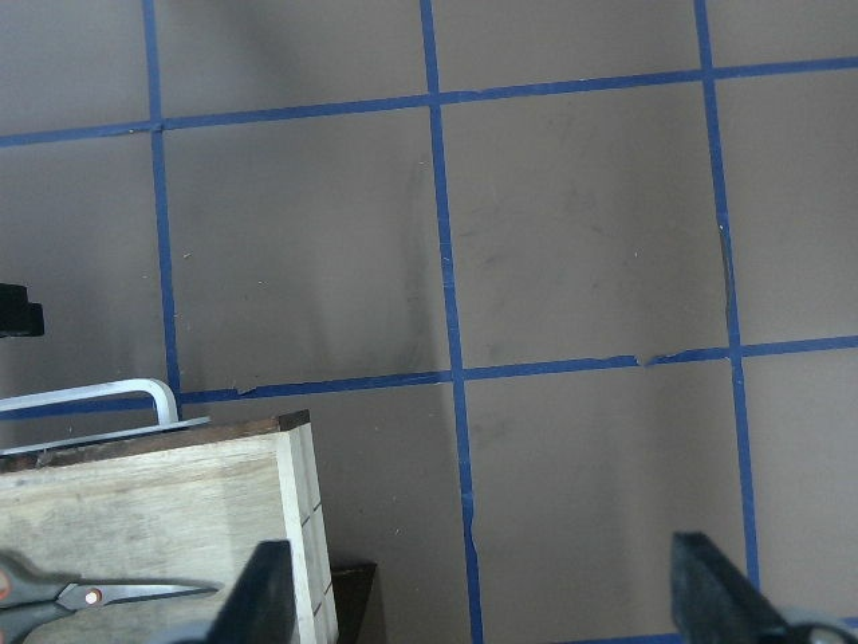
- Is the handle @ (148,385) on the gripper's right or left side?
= left
